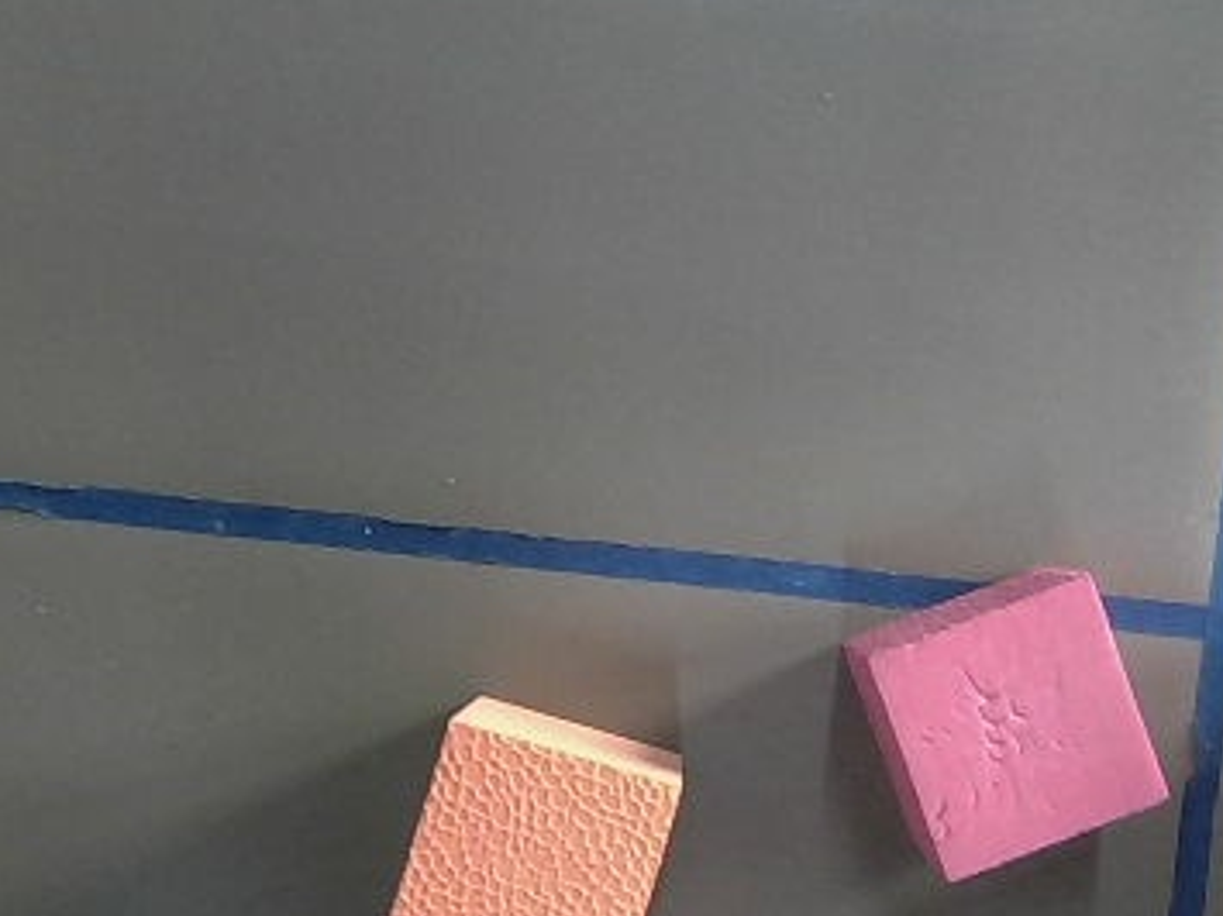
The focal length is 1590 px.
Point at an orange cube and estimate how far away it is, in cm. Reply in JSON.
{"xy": [546, 821], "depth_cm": 39.3}
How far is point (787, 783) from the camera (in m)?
0.46
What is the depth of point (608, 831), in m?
0.39
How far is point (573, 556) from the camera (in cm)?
45.2
